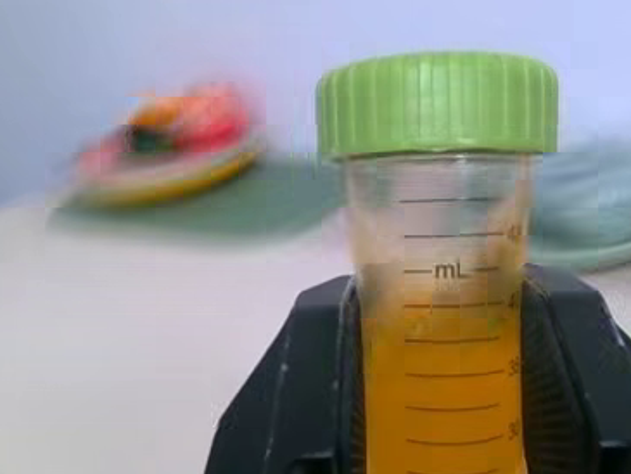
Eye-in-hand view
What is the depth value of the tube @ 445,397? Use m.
0.093
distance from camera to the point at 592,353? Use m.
0.073
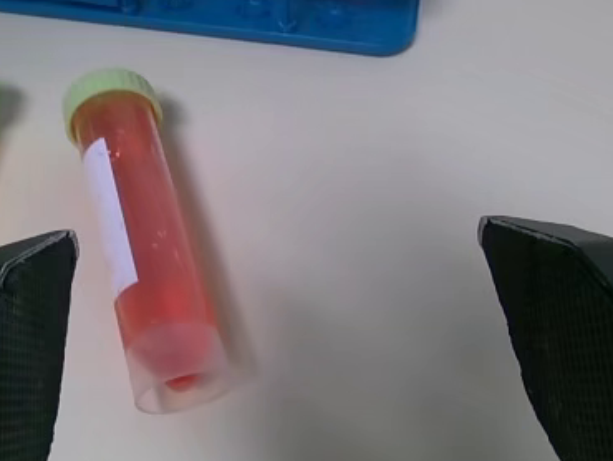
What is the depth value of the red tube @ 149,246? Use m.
0.198
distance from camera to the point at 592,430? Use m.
0.079
